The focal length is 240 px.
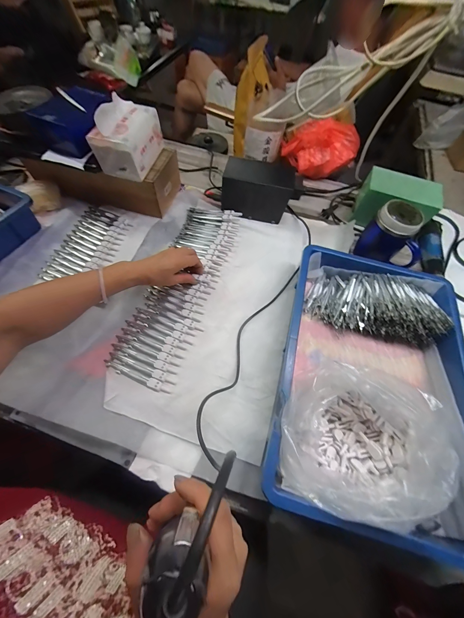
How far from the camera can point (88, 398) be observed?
38.0 centimetres

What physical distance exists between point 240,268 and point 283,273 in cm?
9.8

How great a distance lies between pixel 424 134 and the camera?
2.887 feet

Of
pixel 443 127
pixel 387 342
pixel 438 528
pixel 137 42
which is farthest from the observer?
pixel 137 42

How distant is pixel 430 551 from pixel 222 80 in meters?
1.758

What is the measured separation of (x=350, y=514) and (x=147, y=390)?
320 millimetres

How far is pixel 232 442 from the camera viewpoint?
0.373 m

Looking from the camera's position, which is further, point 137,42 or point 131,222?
point 137,42

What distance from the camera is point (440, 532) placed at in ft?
1.098

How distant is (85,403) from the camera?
1.228 feet

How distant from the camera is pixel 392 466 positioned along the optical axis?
0.331 meters

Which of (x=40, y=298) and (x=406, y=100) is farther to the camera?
(x=406, y=100)

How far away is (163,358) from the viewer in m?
0.430

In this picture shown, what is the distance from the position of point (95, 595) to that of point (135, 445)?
0.152 metres

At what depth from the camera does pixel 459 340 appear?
16.16 inches

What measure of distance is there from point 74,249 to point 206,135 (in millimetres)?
721

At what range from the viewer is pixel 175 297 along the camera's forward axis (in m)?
0.499

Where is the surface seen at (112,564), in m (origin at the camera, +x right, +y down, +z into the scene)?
(-0.124, 0.266, 0.252)

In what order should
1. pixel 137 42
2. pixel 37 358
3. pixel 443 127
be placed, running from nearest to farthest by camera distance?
1. pixel 37 358
2. pixel 443 127
3. pixel 137 42

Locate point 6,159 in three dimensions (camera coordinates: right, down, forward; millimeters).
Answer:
(-591, -392, 636)

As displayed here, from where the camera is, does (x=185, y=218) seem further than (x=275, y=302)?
Yes

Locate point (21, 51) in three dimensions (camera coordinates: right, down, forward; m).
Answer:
(-1.166, -1.426, 1.344)

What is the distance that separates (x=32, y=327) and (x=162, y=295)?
218 millimetres
